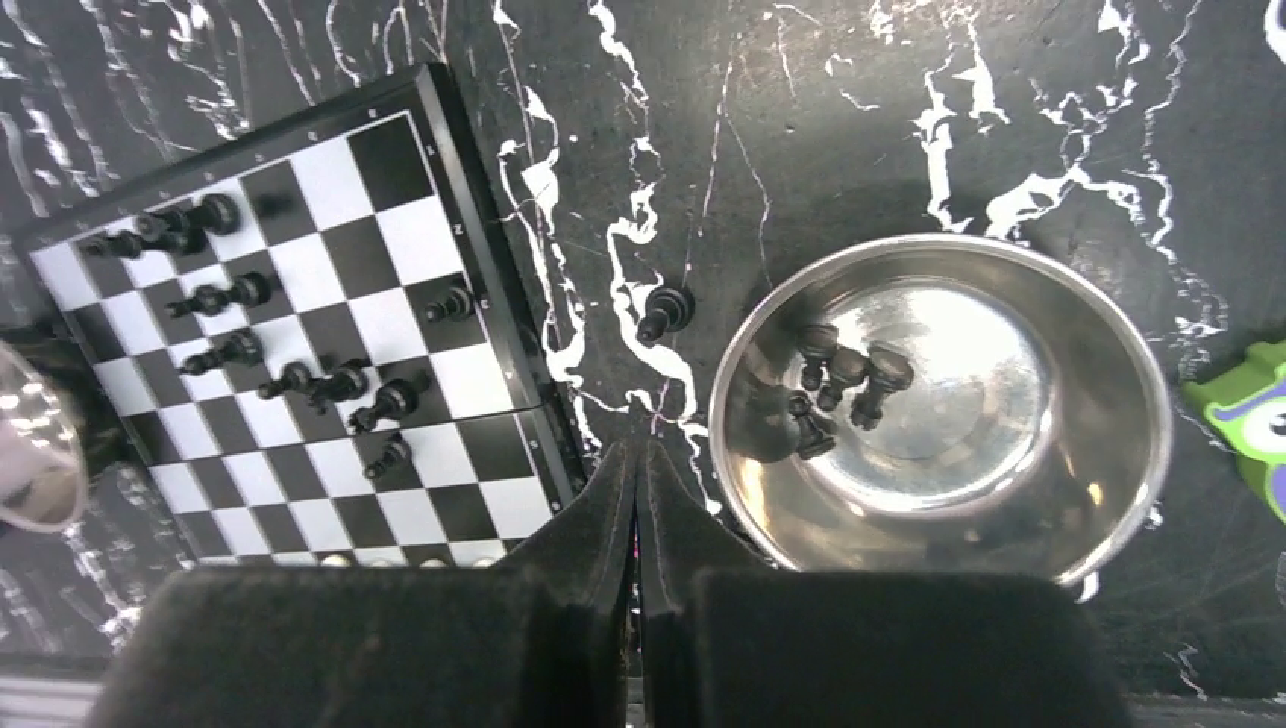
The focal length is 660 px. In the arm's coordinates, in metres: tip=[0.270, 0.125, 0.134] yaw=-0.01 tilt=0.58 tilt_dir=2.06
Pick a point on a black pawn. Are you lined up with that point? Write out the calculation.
Black pawn: at (668, 307)
Spot straight below the gripper: (732, 316)
Gap right in the image: about -0.024 m
Gap up in the image: about 0.005 m
Image right, in the arm's axes = (cos(yaw), sin(yaw)) = (cos(-0.01), sin(-0.01)) = (1.000, -0.010)
Image up, in the arm's axes = (-sin(yaw), cos(yaw)) = (0.010, 1.000)
Move = gap right * image right + gap up * image up = -0.024 * (1.000, -0.010) + 0.005 * (0.010, 1.000) = (-0.024, 0.005) m
New position = tip + move = (0.270, 0.125) + (-0.024, 0.005) = (0.246, 0.130) m
Length of the move = sqrt((-0.024)^2 + 0.005^2) = 0.025 m
Lined up (within 0.02 m)? 0.025 >= 0.02, so no
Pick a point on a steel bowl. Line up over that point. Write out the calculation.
Steel bowl: at (1003, 478)
Spot straight below the gripper: (732, 316)
Gap right in the image: about 0.107 m
Gap up in the image: about -0.052 m
Image right, in the arm's axes = (cos(yaw), sin(yaw)) = (cos(-0.01), sin(-0.01)) = (1.000, -0.010)
Image up, in the arm's axes = (-sin(yaw), cos(yaw)) = (0.010, 1.000)
Move = gap right * image right + gap up * image up = 0.107 * (1.000, -0.010) + (-0.052) * (0.010, 1.000) = (0.106, -0.053) m
New position = tip + move = (0.270, 0.125) + (0.106, -0.053) = (0.376, 0.072) m
Length of the move = sqrt(0.106^2 + (-0.053)^2) = 0.119 m
Lined up before moving (within 0.02 m)? 0.119 >= 0.02, so no
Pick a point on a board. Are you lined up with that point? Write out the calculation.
Board: at (355, 182)
Spot straight below the gripper: (732, 316)
Gap right in the image: about -0.155 m
Gap up in the image: about 0.048 m
Image right, in the arm's axes = (cos(yaw), sin(yaw)) = (cos(-0.01), sin(-0.01)) = (1.000, -0.010)
Image up, in the arm's axes = (-sin(yaw), cos(yaw)) = (0.010, 1.000)
Move = gap right * image right + gap up * image up = -0.155 * (1.000, -0.010) + 0.048 * (0.010, 1.000) = (-0.155, 0.050) m
New position = tip + move = (0.270, 0.125) + (-0.155, 0.050) = (0.115, 0.175) m
Length of the move = sqrt((-0.155)^2 + 0.050^2) = 0.163 m
Lined up (within 0.02 m)? 0.163 >= 0.02, so no
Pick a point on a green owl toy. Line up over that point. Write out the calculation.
Green owl toy: at (1239, 401)
Spot straight below the gripper: (732, 316)
Gap right in the image: about 0.162 m
Gap up in the image: about -0.006 m
Image right, in the arm's axes = (cos(yaw), sin(yaw)) = (cos(-0.01), sin(-0.01)) = (1.000, -0.010)
Image up, in the arm's axes = (-sin(yaw), cos(yaw)) = (0.010, 1.000)
Move = gap right * image right + gap up * image up = 0.162 * (1.000, -0.010) + (-0.006) * (0.010, 1.000) = (0.162, -0.008) m
New position = tip + move = (0.270, 0.125) + (0.162, -0.008) = (0.432, 0.117) m
Length of the move = sqrt(0.162^2 + (-0.008)^2) = 0.162 m
Lined up before moving (within 0.02 m)? 0.162 >= 0.02, so no
